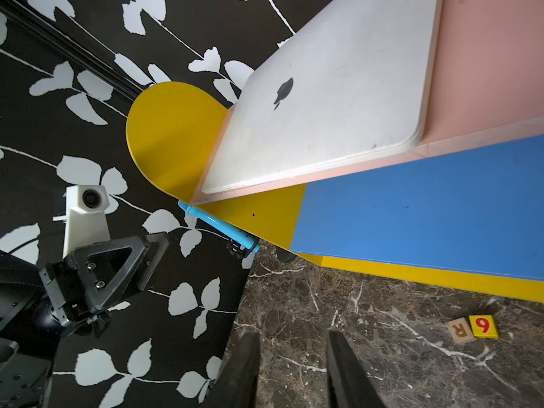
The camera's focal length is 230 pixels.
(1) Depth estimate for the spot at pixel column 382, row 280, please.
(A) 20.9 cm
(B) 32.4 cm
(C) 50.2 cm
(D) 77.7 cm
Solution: (C) 50.2 cm
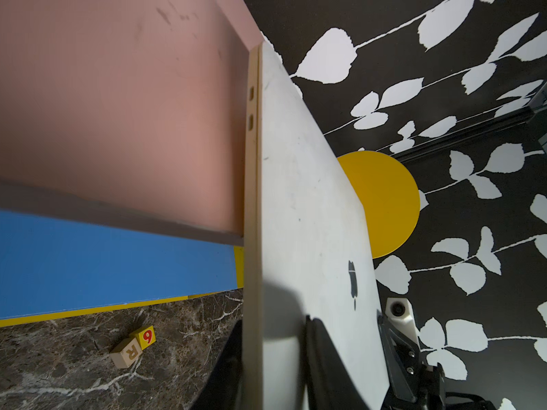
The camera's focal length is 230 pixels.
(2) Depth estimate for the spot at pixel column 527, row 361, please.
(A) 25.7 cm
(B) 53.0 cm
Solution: (B) 53.0 cm
